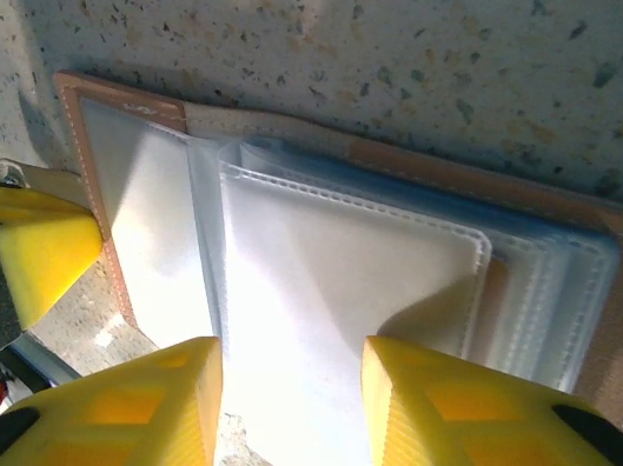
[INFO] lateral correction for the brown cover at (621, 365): right: 0.053 m
